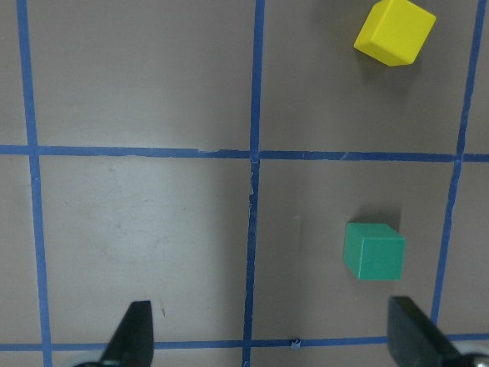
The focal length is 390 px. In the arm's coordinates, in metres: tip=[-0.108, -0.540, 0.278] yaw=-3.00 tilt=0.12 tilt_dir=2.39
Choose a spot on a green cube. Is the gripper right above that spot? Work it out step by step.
Green cube: pixel (374, 248)
Where the gripper would land: (229, 170)
Gap right in the image: about 0.152 m
Gap up in the image: about -0.080 m
Image right, in the arm's axes = (cos(yaw), sin(yaw)) = (cos(-3.00), sin(-3.00)) = (-0.990, -0.141)
Image up, in the arm's axes = (-sin(yaw), cos(yaw)) = (0.141, -0.990)
Move = gap right * image right + gap up * image up = 0.152 * (-0.990, -0.141) + (-0.080) * (0.141, -0.990) = (-0.162, 0.058) m
Target = tip + move = (-0.108, -0.540) + (-0.162, 0.058) = (-0.270, -0.482) m
Distance to move = sqrt((-0.162)^2 + 0.058^2) = 0.172 m
Lined up (within 0.02 m)? 0.172 >= 0.02, so no
